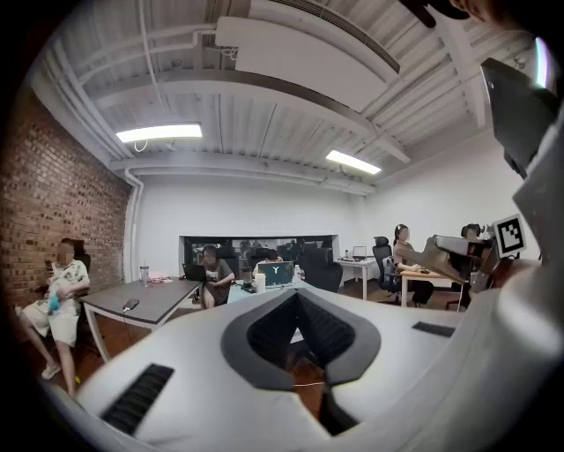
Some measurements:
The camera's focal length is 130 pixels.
Input: How far does the camera sit from the spot at (359, 148)? [m] A rough figure will do. Just the number.
Output: 2.1
Input: In this picture, how far from the camera is the spot at (305, 229)? [m] A rough figure will do. Just the number.
Output: 2.8
Input: What depth would a depth sensor at the camera report for the spot at (208, 282)? [m] A rough figure will do. Just the number.
Output: 1.5
Input: How far apart are the spot at (305, 229) and the spot at (250, 205) in real space, point to point? [m] A rough figure will do. Just the number.
Output: 1.2
Input: Please tell me the depth of the spot at (170, 296) as seen from the camera. [m] A rough figure will do. Just the number.
Output: 0.8
Input: I'm checking: the spot at (399, 285) further than 3 m from the camera? Answer yes or no.
Output: No
